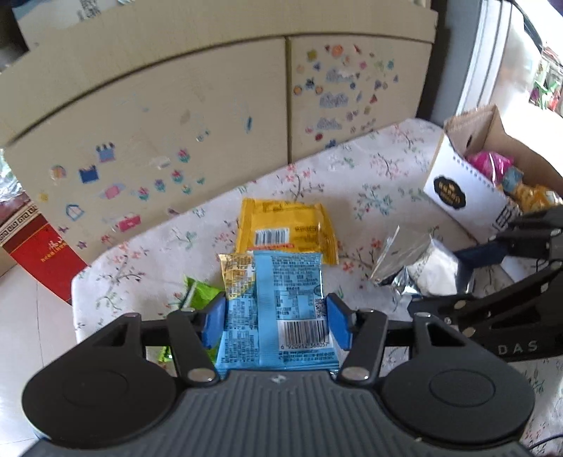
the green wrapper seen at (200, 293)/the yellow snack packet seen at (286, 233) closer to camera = green wrapper
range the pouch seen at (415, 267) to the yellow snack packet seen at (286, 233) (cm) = 10
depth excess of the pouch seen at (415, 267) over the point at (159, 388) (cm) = 11
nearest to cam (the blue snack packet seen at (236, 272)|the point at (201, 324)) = point at (201, 324)
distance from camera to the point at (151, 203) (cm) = 23
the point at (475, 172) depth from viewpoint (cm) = 18
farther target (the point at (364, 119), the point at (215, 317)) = point at (364, 119)
